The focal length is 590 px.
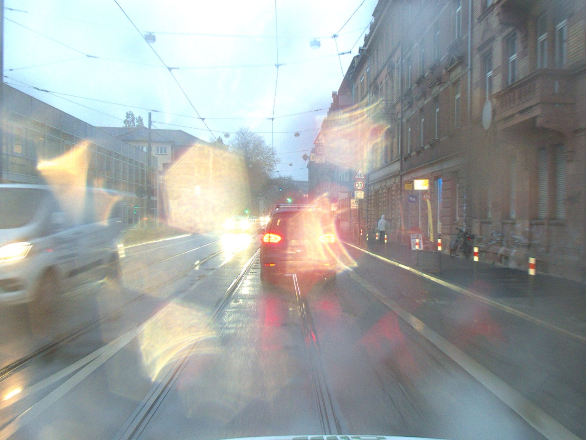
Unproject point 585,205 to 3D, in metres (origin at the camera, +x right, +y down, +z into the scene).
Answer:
(6.91, -0.32, 13.80)

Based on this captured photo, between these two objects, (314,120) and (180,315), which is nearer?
(180,315)

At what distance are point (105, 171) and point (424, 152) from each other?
24.2m

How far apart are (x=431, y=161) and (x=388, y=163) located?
7.32 metres

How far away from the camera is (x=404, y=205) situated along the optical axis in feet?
114

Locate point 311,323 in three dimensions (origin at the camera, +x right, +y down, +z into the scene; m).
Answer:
(0.40, 2.17, 13.00)

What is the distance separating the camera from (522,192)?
690 inches

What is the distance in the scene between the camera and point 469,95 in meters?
22.5

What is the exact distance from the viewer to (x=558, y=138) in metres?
15.3

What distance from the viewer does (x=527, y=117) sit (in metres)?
15.1

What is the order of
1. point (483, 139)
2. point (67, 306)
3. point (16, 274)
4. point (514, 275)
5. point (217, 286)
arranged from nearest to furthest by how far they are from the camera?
1. point (16, 274)
2. point (67, 306)
3. point (514, 275)
4. point (217, 286)
5. point (483, 139)

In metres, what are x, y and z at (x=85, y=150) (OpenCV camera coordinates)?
(-13.37, -4.26, 38.51)

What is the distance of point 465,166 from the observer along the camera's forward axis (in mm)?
22890

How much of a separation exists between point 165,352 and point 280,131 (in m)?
29.1

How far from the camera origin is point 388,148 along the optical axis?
40.2 meters

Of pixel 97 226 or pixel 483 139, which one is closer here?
pixel 97 226

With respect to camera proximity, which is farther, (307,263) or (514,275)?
(307,263)

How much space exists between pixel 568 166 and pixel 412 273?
500 centimetres

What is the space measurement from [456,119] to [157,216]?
42520 mm

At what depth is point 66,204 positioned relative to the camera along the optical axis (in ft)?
32.4

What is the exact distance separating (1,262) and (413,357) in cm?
611

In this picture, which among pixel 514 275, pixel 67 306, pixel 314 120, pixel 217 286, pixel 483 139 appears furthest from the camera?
pixel 314 120

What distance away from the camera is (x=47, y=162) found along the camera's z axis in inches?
1267
